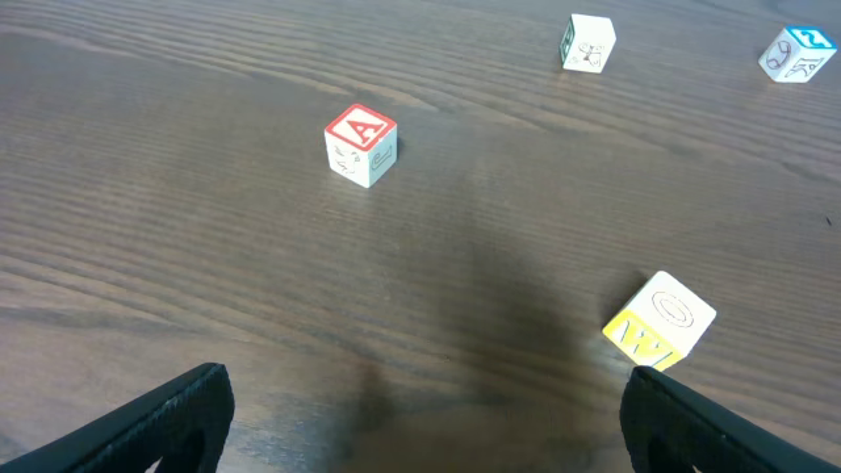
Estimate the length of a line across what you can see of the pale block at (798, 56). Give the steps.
Real size ≈ 4.2 cm
Endpoints: (777, 35), (816, 73)
Size in pixels = sqrt((816 - 777)^2 + (73 - 35)^2) = 54 px
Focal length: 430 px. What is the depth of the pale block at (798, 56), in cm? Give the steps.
Depth = focal length * real size / size in pixels = 430 * 4.2 / 54 = 33.4 cm
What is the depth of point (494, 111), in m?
0.30
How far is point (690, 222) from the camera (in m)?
0.25
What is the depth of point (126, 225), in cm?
22.5
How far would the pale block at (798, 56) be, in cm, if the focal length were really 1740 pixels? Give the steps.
Depth = focal length * real size / size in pixels = 1740 * 4.2 / 54 = 135.3 cm
